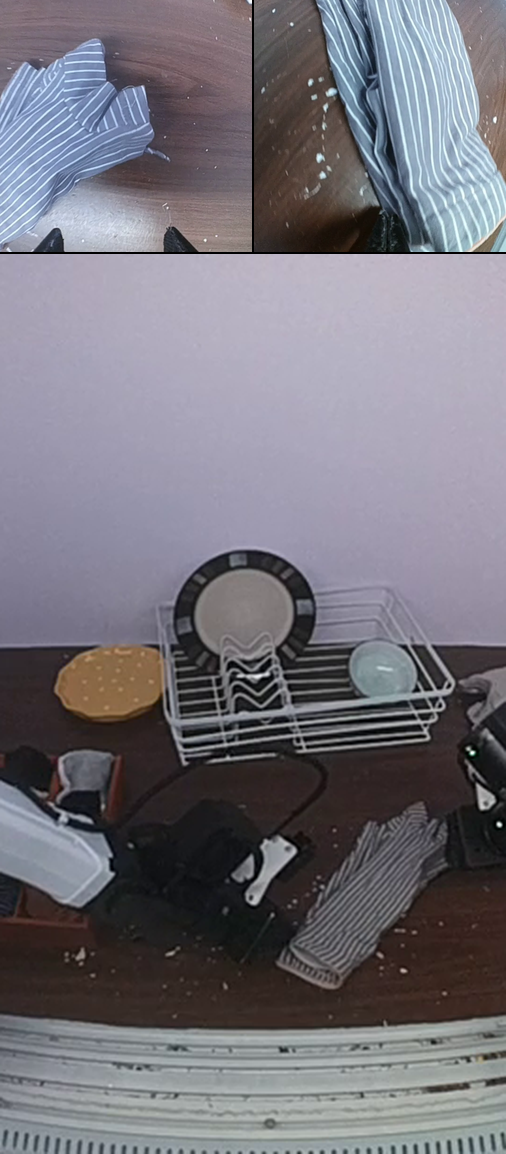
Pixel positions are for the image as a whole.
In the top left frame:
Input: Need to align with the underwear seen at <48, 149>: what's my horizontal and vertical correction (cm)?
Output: Left by 5.1 cm, up by 1.0 cm
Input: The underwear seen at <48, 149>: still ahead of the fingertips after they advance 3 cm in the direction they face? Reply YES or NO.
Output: YES
